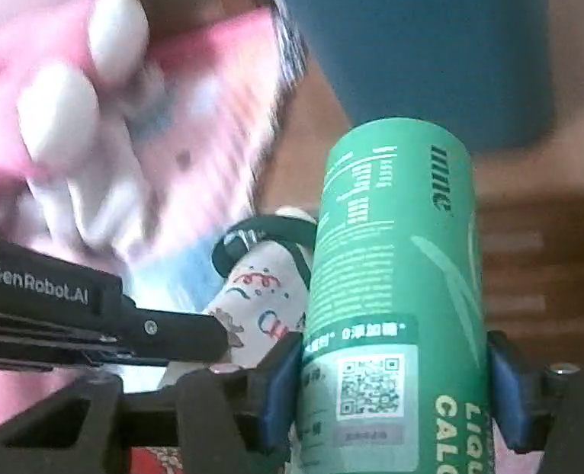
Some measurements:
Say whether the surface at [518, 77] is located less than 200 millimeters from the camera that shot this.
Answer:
no
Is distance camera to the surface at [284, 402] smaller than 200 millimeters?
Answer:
yes
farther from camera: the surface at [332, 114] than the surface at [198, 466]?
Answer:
yes
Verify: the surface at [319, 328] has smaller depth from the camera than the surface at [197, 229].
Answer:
yes
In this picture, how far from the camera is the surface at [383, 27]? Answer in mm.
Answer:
~381 millimeters
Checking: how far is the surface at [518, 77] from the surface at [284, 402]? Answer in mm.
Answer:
~392 millimeters
